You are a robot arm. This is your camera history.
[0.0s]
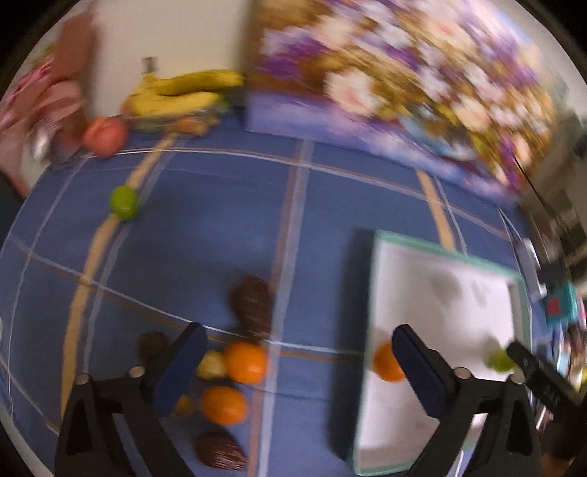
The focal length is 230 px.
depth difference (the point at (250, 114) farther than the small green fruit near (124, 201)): 80 mm
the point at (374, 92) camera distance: 237 mm
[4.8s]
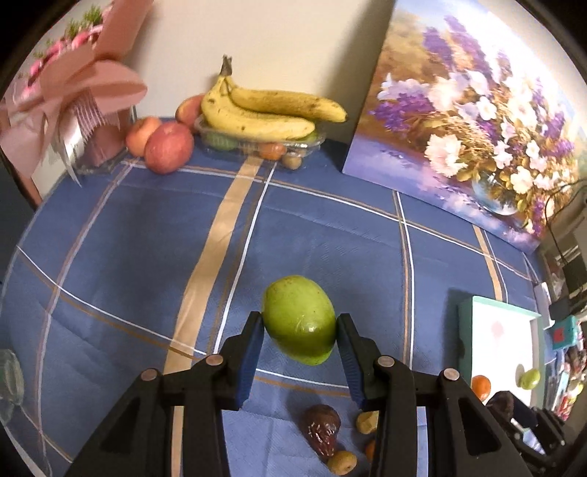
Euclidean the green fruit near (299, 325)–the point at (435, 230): 313 mm
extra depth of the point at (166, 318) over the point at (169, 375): 119 mm
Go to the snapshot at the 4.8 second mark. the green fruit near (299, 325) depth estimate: 99 mm
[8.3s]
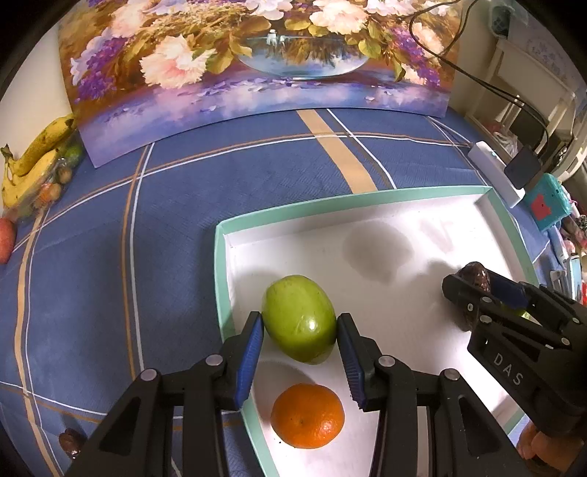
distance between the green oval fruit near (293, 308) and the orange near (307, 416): 55 mm
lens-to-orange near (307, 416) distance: 90 mm
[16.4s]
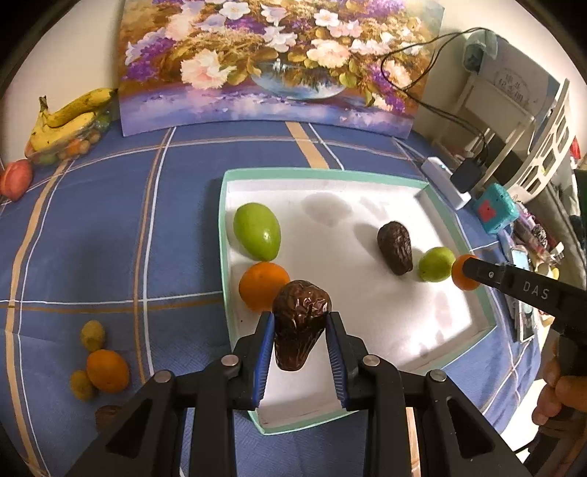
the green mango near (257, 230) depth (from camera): 177 mm
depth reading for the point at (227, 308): 147 mm
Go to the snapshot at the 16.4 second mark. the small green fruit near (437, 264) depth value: 205 mm
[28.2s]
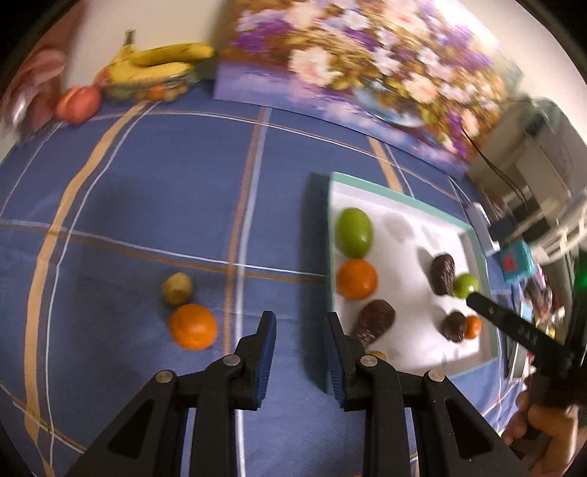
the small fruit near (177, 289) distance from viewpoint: 154 mm
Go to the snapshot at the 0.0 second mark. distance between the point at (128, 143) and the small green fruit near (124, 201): 201 mm
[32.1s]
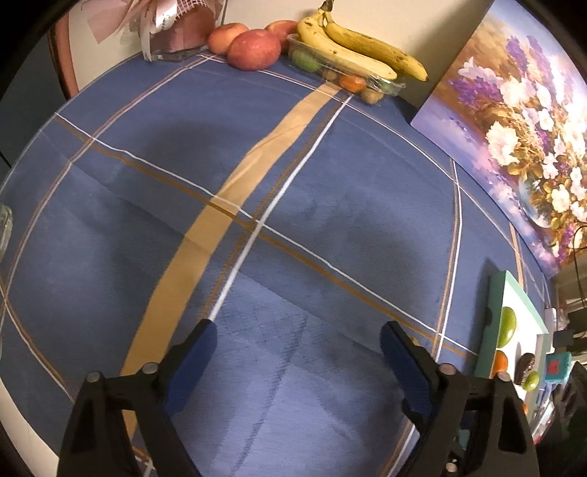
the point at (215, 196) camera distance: 165 mm
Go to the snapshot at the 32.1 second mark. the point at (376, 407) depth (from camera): 144 mm
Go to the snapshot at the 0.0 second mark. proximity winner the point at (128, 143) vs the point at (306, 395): the point at (306, 395)
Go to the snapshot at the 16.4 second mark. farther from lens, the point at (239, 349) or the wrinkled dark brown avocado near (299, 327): the wrinkled dark brown avocado near (299, 327)
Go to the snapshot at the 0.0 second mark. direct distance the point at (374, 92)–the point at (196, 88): 264 mm
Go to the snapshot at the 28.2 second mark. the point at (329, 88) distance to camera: 301 mm
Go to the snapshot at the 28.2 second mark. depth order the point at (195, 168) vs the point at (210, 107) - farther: the point at (210, 107)
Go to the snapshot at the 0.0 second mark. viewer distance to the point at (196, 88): 247 mm
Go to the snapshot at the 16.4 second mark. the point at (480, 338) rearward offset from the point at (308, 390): 27 mm
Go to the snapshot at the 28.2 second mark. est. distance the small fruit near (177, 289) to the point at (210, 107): 301 mm
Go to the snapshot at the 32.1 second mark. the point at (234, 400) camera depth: 125 mm
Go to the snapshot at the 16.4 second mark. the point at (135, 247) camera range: 179 mm
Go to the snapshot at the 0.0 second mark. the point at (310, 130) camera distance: 297 mm
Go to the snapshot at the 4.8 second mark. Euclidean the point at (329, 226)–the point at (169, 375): 238 mm
